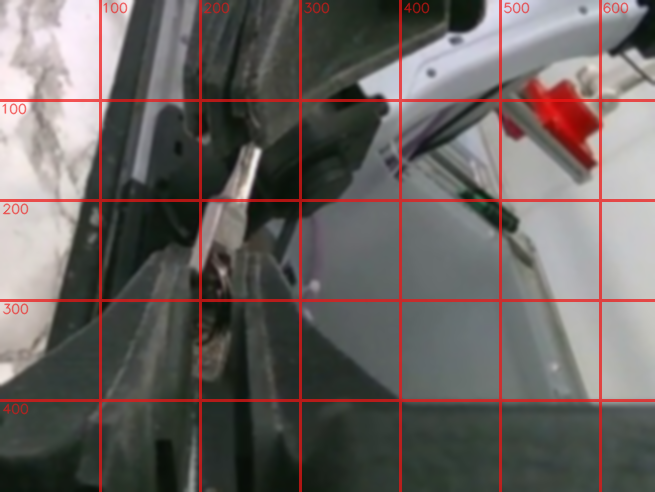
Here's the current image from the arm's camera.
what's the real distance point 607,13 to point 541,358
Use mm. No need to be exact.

472 millimetres

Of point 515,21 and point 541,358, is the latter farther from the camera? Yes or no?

Yes

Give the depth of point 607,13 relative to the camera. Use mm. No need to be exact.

477 millimetres

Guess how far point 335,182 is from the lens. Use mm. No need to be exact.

434 millimetres

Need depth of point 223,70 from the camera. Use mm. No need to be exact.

126 millimetres

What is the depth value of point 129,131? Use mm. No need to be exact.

526 millimetres

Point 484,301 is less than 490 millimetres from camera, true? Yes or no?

No

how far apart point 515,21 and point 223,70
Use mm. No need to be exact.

374 millimetres

